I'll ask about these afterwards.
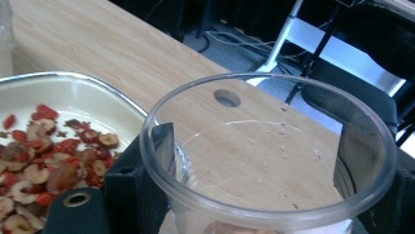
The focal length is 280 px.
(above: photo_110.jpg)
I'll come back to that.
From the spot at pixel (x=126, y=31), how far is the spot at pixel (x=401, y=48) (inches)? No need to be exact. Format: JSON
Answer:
{"answer_in": 31}
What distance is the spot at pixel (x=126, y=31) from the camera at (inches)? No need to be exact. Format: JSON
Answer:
{"answer_in": 22}
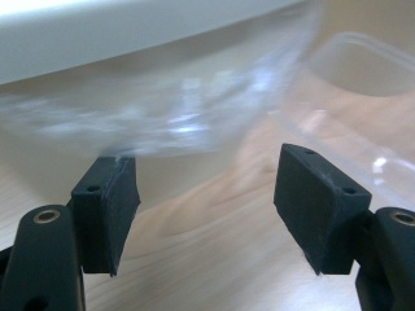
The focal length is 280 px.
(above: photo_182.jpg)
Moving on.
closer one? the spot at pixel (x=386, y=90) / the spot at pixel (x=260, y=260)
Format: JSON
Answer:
{"answer": "spot at pixel (x=260, y=260)"}
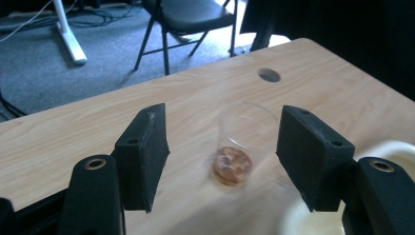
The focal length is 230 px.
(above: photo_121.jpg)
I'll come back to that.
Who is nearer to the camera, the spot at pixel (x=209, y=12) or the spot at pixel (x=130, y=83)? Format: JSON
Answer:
{"answer": "spot at pixel (x=209, y=12)"}
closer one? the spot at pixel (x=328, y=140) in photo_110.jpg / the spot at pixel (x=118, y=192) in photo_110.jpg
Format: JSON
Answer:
{"answer": "spot at pixel (x=118, y=192) in photo_110.jpg"}
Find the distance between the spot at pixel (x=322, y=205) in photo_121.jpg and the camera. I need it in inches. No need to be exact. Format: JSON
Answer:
{"answer_in": 3}
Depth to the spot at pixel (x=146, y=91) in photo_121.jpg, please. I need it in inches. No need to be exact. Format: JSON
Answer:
{"answer_in": 16}
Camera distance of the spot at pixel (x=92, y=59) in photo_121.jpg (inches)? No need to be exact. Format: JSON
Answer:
{"answer_in": 54}
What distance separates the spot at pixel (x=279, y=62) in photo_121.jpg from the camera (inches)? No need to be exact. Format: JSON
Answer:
{"answer_in": 21}
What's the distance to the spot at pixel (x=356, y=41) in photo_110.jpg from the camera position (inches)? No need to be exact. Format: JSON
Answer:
{"answer_in": 35}
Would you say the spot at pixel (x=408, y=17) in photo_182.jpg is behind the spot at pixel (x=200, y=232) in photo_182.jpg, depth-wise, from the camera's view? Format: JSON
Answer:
{"answer": true}
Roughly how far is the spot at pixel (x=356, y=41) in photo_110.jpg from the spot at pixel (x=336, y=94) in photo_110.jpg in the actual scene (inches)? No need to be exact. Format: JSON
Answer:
{"answer_in": 37}
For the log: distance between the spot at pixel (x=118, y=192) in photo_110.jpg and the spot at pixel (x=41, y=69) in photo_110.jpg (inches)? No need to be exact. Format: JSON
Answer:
{"answer_in": 16}
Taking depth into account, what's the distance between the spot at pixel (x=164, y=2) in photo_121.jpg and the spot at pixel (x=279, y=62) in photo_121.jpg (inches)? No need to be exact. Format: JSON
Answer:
{"answer_in": 29}
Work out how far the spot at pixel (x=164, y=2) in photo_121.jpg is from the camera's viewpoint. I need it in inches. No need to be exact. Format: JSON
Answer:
{"answer_in": 41}
